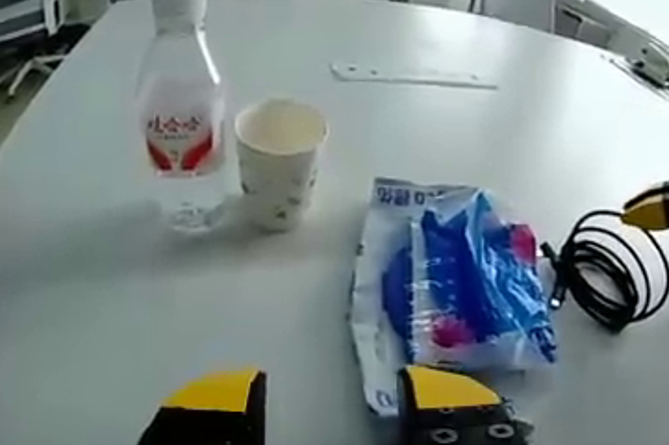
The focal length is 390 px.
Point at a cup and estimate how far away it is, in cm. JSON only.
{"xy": [280, 134], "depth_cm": 30.0}
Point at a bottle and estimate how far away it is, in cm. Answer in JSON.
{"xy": [182, 102], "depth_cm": 21.4}
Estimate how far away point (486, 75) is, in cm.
65.9
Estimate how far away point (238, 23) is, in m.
0.706
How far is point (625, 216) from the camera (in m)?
0.276
